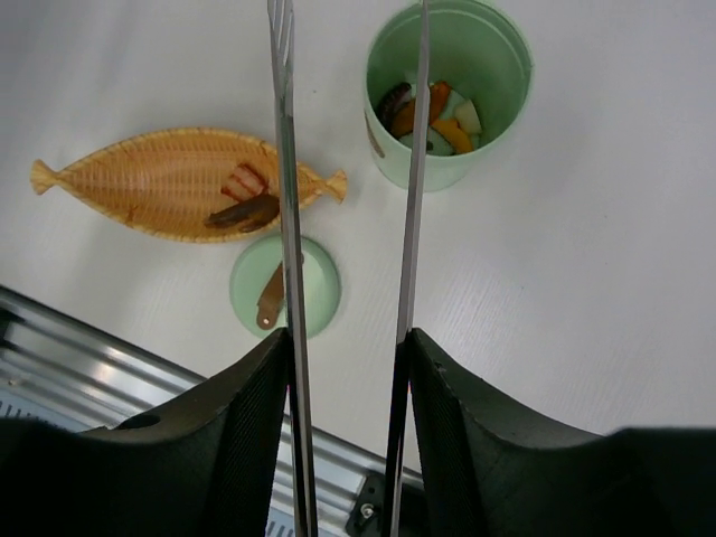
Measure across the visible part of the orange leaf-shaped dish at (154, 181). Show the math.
True size ≈ 9.6 cm
Edges: (154, 132), (154, 235)
Size in the image = 235 − 132 = 103 px
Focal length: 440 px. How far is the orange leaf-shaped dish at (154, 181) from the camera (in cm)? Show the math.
Depth = focal length × true size ÷ size in the image = 440 × 9.6 ÷ 103 = 41.0 cm
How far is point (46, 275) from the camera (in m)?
0.454
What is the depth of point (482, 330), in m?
0.433
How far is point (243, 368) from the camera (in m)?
0.103
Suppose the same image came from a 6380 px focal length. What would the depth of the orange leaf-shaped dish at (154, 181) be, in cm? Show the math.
Depth = focal length × true size ÷ size in the image = 6380 × 9.6 ÷ 103 = 594.6 cm
